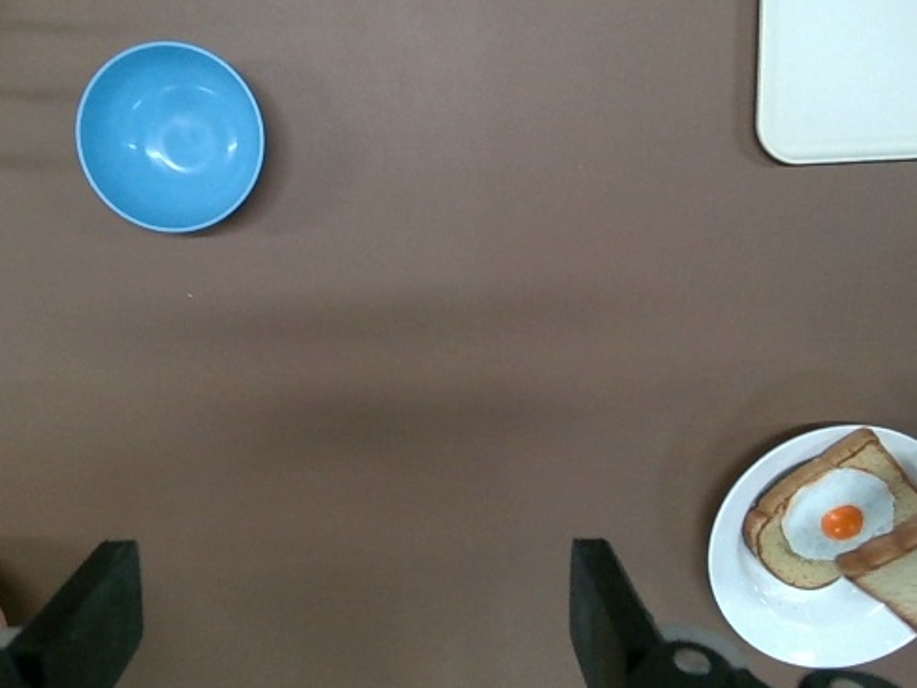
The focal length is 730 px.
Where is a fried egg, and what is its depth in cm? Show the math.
Position in the image: (842, 510)
Opposite edges: (788, 538), (886, 486)
Span in the image = √((886 − 788)² + (538 − 486)²) = 111 px
Actual span ≈ 8.8 cm
Depth = focal length × actual span ÷ span in the image = 730 × 8.8 ÷ 111 = 57.9 cm
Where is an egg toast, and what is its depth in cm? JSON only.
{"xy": [859, 450], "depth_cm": 57.8}
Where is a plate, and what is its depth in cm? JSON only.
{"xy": [835, 626], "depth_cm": 63.7}
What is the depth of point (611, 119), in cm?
57.5
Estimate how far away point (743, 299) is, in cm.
60.2
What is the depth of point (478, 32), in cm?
56.2
